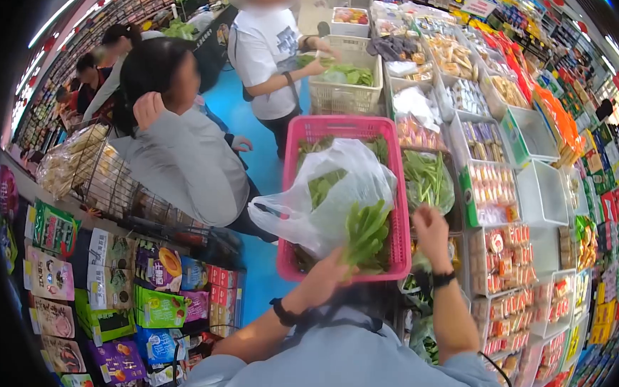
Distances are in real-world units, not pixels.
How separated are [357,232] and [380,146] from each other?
0.565m

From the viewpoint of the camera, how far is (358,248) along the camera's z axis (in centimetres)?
38.2

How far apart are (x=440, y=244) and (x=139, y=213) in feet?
6.231

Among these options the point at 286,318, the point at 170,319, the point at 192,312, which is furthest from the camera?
the point at 192,312

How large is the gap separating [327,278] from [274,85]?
2.549 feet

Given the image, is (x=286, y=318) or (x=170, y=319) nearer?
(x=286, y=318)

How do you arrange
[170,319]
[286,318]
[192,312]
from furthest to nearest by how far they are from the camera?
1. [192,312]
2. [170,319]
3. [286,318]

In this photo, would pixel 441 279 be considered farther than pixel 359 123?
No

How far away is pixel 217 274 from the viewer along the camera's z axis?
1.309 meters

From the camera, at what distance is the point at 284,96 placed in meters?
1.042

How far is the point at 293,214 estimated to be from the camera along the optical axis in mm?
617

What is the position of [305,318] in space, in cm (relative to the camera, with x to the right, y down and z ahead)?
(-1.3, 25.6, 39.8)

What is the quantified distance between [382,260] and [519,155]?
2.716ft

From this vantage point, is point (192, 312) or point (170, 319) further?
point (192, 312)

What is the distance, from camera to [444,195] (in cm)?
71.7

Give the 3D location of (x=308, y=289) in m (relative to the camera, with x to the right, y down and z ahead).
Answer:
(-0.005, 0.177, 0.380)

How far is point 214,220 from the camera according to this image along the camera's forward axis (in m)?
0.491

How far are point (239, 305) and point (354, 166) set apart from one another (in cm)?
131.3

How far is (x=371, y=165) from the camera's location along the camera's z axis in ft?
2.251

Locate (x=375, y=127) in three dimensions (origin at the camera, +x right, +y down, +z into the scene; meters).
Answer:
(0.268, -0.273, 0.848)

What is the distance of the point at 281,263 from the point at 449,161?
840 mm

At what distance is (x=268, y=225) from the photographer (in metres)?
0.584

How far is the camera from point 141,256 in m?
0.756
